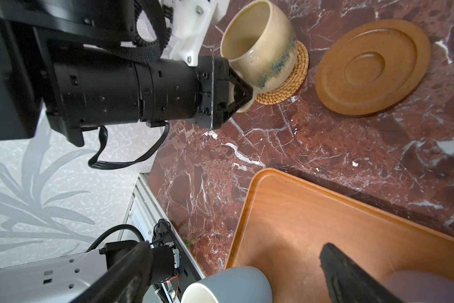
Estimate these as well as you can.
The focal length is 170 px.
Current distance from fingertips to the beige cup?
Approximately 0.203 meters
What two moves in the plane at right angles to the fingers would put the TCP in line with the brown coaster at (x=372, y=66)?
0.169 meters right, 0.082 meters up
If the gripper moves 0.07 meters in the direction it points, is it still short of the brown coaster, or not? True or false?
True
